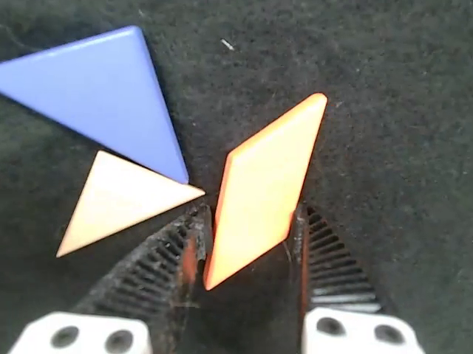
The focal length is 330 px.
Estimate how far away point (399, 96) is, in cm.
12.2
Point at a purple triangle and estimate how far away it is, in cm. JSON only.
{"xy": [104, 88], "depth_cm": 9.8}
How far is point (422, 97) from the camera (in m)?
0.123
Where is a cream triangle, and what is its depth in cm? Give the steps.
Location: (122, 199)
Edge pixels: (98, 151), (131, 226)
Size in pixels = sqrt((131 - 98)^2 + (226 - 151)^2) = 82 px
Physical size ≈ 2.7 cm
Depth = focal length * physical size / size in pixels = 330 * 2.7 / 82 = 10.9 cm
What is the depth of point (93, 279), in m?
0.122
